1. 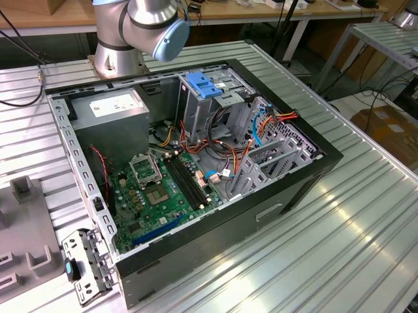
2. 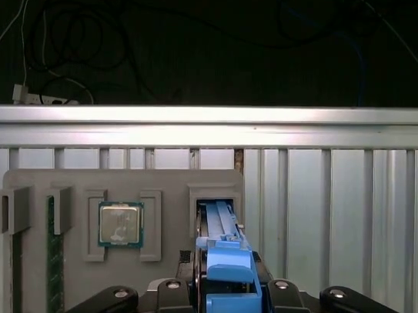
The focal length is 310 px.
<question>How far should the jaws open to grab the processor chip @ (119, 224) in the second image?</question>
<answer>3.6 centimetres</answer>
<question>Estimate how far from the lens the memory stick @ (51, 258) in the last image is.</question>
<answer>24.3 centimetres</answer>
